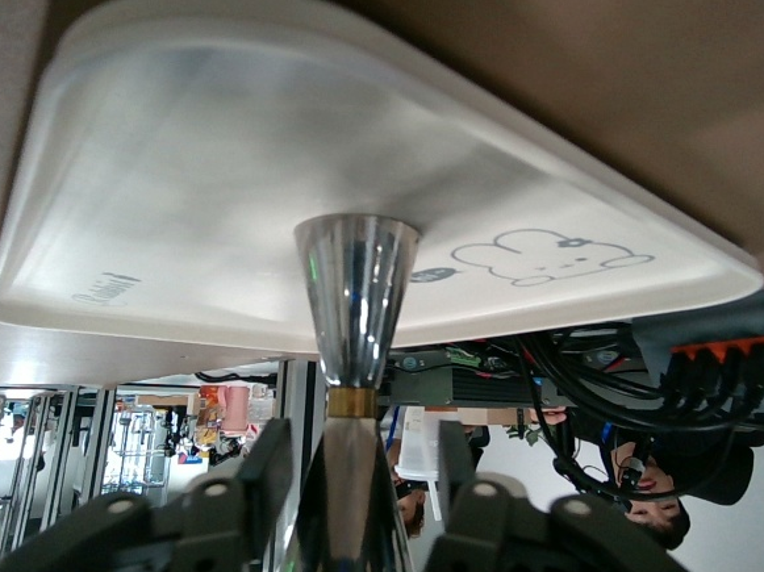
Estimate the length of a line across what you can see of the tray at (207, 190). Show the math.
Physical size ≈ 15.7 cm
Edge pixels: (25, 142), (693, 220)
Size in pixels = √((693 - 25)² + (220 - 142)²) = 673 px
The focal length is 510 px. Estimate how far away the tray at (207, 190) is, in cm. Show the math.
Depth = focal length · physical size / size in pixels = 510 · 15.7 / 673 = 11.9 cm
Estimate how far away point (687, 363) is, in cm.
30.2
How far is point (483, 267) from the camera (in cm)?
19.7
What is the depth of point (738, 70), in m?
0.085
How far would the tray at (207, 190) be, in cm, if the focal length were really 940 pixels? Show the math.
Depth = focal length · physical size / size in pixels = 940 · 15.7 / 673 = 21.9 cm
